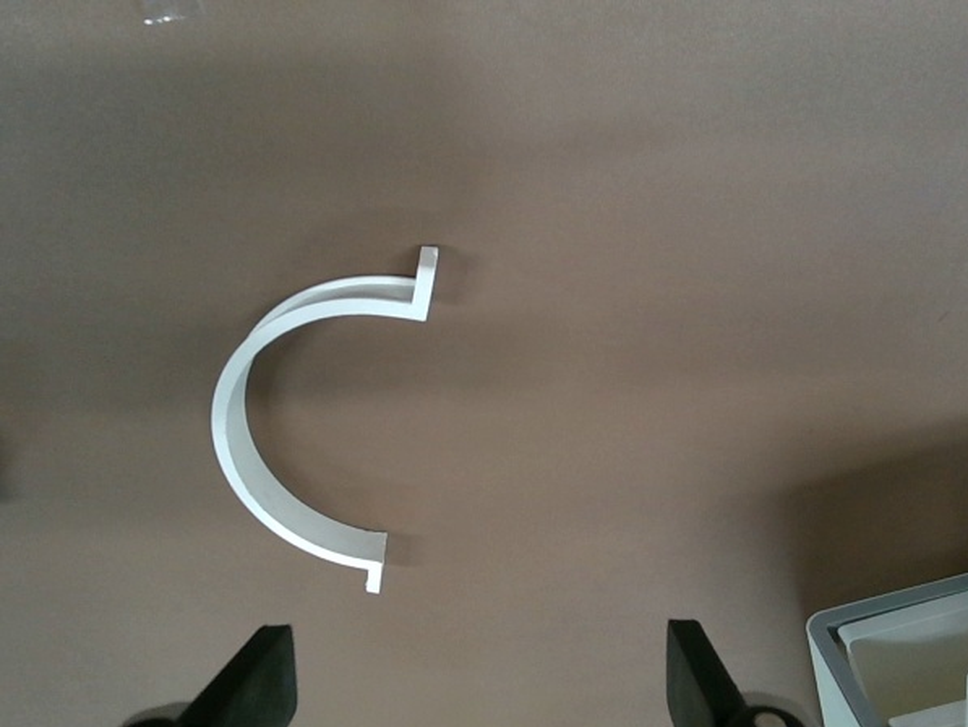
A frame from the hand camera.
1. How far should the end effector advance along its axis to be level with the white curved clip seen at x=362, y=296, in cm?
11.9
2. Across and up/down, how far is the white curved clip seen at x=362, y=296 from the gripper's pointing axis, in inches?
left by 2.4; up by 3.8
